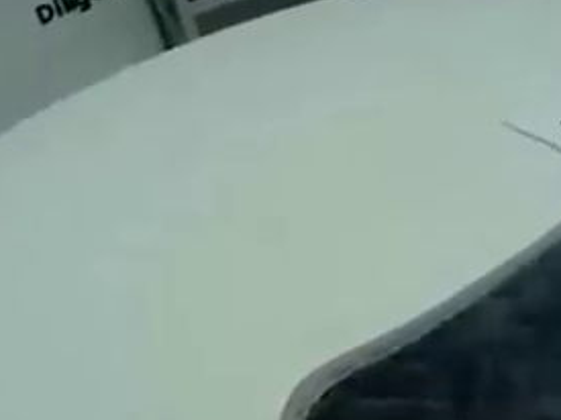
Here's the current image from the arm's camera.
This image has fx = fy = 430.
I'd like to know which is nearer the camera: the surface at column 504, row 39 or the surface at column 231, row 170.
The surface at column 231, row 170.
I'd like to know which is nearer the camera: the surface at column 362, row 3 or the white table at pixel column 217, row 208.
The white table at pixel column 217, row 208.
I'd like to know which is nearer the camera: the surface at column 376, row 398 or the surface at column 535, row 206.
The surface at column 376, row 398.
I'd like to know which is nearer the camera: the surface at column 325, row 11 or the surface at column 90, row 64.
The surface at column 325, row 11.
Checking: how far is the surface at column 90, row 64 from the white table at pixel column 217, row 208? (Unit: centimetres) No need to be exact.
About 219 centimeters.
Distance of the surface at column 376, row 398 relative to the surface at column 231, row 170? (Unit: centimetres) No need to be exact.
About 19 centimeters.
